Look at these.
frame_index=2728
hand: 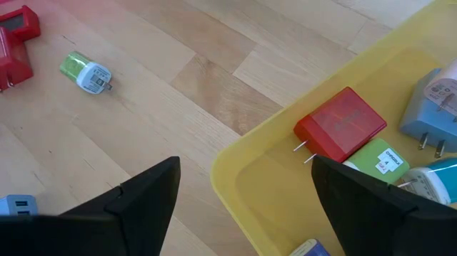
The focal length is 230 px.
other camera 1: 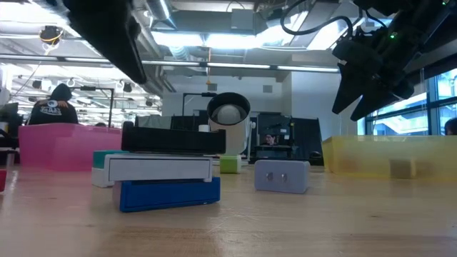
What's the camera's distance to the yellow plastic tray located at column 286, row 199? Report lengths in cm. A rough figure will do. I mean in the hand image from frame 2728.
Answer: 20 centimetres
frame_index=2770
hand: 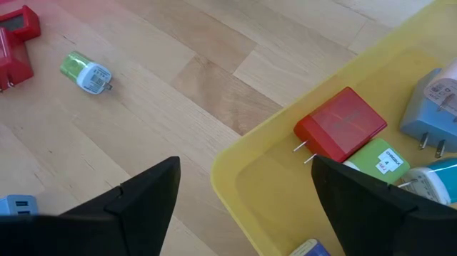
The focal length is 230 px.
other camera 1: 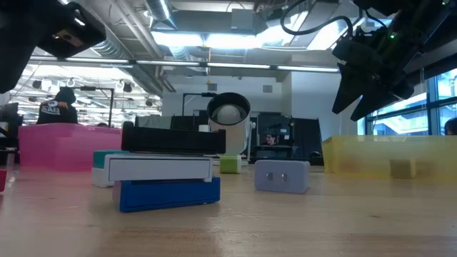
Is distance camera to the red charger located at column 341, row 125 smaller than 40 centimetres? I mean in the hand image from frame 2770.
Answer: Yes
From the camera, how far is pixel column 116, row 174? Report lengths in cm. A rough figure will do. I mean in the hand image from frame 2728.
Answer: 22 centimetres
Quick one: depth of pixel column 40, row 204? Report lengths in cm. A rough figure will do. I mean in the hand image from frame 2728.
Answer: 21 centimetres
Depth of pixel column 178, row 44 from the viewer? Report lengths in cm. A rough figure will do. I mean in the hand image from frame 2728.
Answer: 26 centimetres
